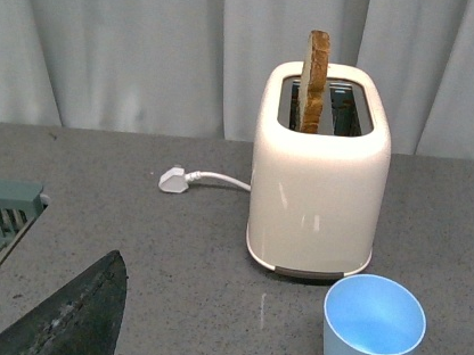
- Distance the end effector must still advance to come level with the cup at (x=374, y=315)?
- ~20.2 cm
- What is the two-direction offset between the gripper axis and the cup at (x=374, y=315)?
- right 7.9 cm, down 22.4 cm
